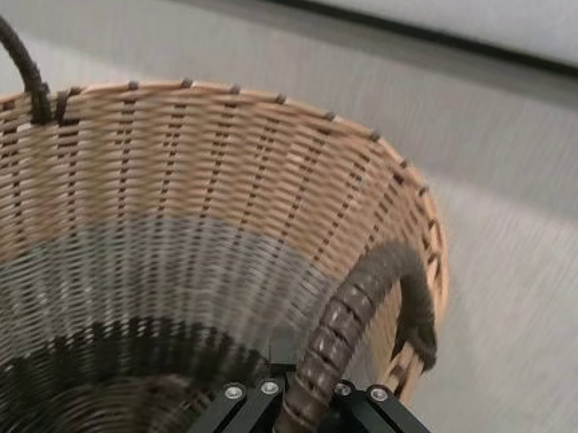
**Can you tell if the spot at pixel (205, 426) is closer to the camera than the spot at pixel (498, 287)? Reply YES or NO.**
YES

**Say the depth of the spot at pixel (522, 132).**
Roughly 46.1 centimetres.

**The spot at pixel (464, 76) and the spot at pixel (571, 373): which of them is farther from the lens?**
The spot at pixel (571, 373) lies farther out.

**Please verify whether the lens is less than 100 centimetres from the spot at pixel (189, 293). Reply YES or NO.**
YES

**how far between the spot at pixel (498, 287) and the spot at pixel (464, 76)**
The distance is about 21.2 centimetres.

